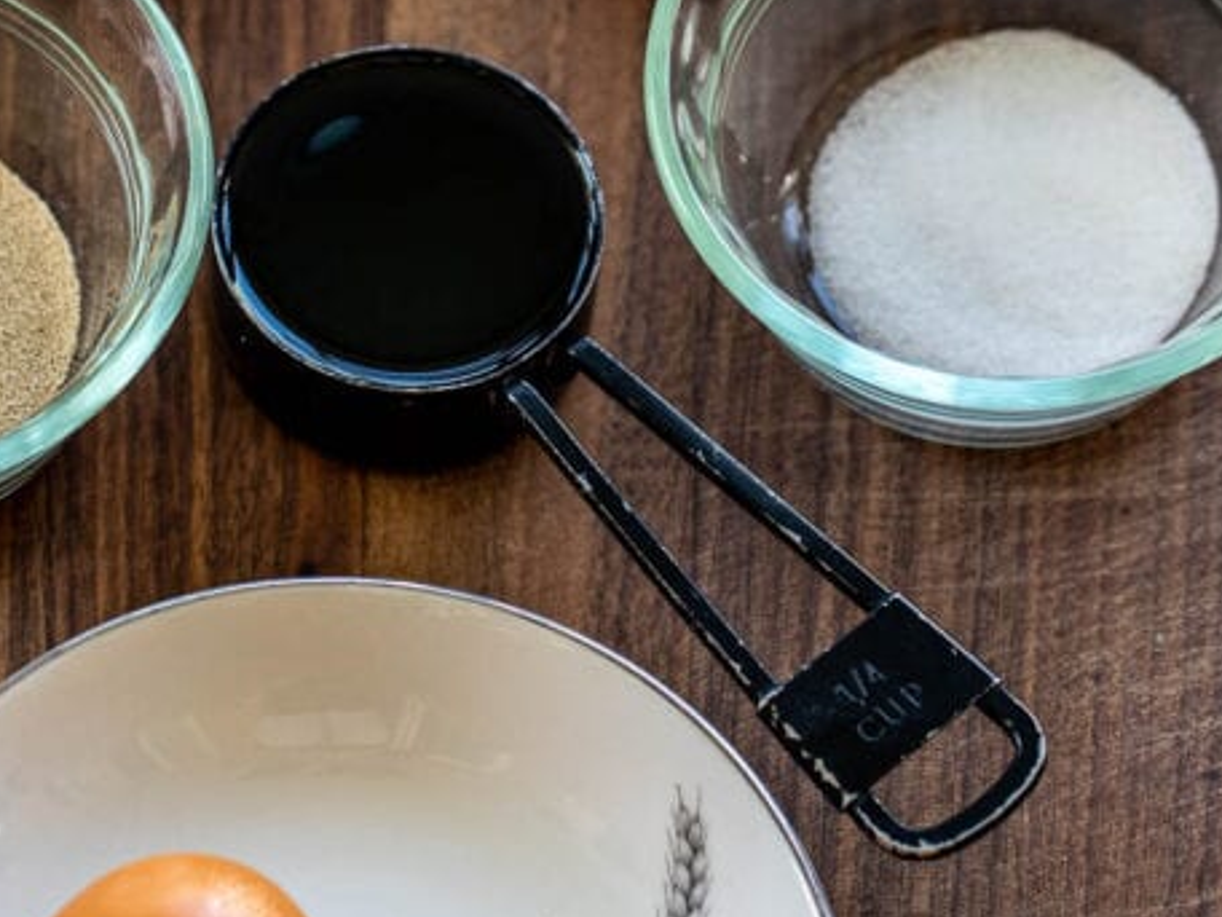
The black measuring cup at pixel (x=475, y=349) and the measuring cup handle at pixel (x=848, y=674) are 7.0 cm apart.
The range from the camera to the black measuring cup is 59.5 cm.
Measured from the camera, the measuring cup handle is 56.6 cm away.
The spot at pixel (x=606, y=103) has a depth from the camera of 63.5 cm.
